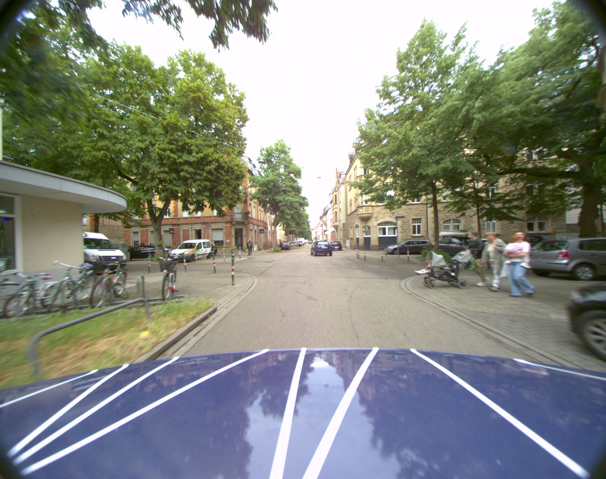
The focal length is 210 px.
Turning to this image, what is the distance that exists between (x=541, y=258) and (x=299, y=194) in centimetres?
2296

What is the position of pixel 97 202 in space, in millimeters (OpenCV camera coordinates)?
(-7056, -1330, 7262)

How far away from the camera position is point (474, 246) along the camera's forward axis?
636cm

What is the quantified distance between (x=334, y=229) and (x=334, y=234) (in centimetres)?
142

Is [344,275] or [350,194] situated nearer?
[344,275]

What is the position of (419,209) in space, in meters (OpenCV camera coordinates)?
(13.13, -3.62, 24.22)

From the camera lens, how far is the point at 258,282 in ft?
26.8

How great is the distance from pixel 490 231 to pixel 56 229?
3329 centimetres

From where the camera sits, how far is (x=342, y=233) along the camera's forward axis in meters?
41.0

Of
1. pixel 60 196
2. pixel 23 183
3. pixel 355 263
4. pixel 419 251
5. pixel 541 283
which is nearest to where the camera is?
pixel 23 183

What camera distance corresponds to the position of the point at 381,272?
10333mm

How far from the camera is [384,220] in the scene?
25.0 m

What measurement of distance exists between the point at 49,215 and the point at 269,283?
7.65 m

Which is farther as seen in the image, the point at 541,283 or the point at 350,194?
the point at 350,194

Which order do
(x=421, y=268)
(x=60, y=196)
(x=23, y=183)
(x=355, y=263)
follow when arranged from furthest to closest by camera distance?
(x=355, y=263), (x=421, y=268), (x=60, y=196), (x=23, y=183)

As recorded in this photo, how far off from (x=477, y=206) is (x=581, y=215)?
471cm

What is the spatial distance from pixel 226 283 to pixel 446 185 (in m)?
14.8

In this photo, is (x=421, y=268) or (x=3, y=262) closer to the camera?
(x=3, y=262)

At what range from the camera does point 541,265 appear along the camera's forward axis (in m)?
7.70

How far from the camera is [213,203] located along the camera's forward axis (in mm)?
16238

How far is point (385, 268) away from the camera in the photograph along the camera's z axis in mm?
11871

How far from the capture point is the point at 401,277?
30.3 feet

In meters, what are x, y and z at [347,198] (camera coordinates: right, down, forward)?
(8.10, -8.12, 39.97)
